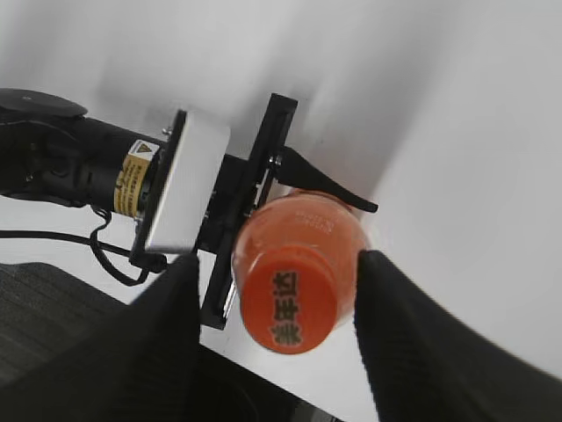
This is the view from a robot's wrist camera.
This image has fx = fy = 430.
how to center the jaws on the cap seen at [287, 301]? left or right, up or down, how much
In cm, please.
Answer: right by 0.2 and down by 0.4
